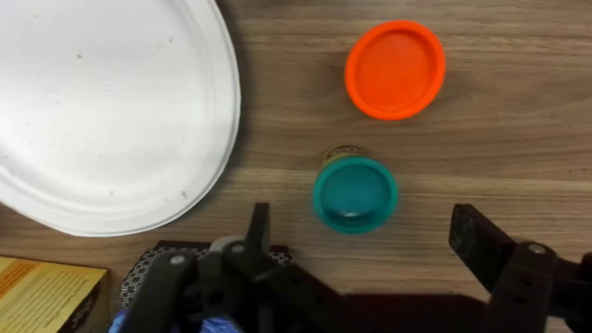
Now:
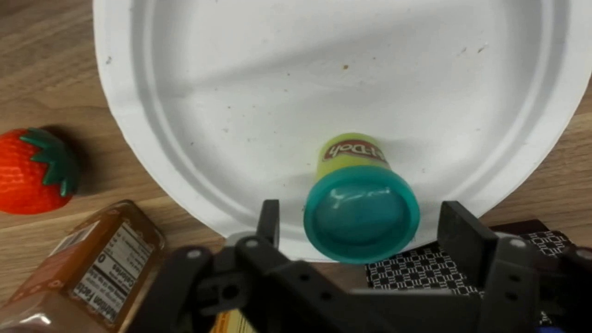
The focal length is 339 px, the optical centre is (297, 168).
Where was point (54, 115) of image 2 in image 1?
out of view
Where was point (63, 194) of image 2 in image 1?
out of view
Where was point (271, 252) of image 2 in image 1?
on the gripper
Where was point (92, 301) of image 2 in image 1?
out of view
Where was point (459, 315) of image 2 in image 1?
on the gripper
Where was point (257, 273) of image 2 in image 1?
on the gripper
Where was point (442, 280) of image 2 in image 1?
hidden
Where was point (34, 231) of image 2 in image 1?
out of view
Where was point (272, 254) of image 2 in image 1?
on the gripper
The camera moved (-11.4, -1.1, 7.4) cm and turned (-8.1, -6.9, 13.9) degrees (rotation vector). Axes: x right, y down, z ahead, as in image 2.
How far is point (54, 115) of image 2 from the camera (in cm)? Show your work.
In image 1: out of view, so can't triangulate
Depth by eye ≈ 18.8 cm
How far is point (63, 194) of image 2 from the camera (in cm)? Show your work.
In image 1: out of view, so can't triangulate
Depth by eye ≈ 17.8 cm
